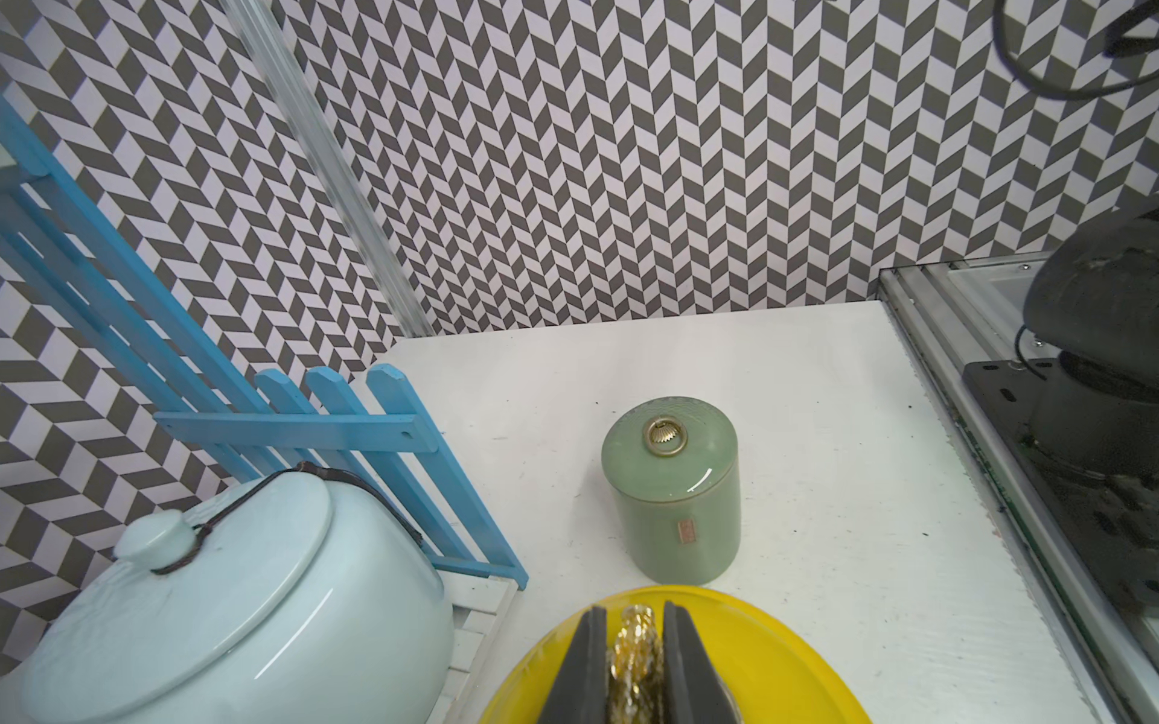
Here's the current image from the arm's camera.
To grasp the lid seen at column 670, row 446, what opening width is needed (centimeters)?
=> 7.5 cm.
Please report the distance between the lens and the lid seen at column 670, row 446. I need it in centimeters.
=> 22.2 cm.
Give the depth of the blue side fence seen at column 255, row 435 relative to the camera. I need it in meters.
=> 0.238 m.
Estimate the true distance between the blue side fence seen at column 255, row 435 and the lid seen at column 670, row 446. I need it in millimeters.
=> 244 mm.
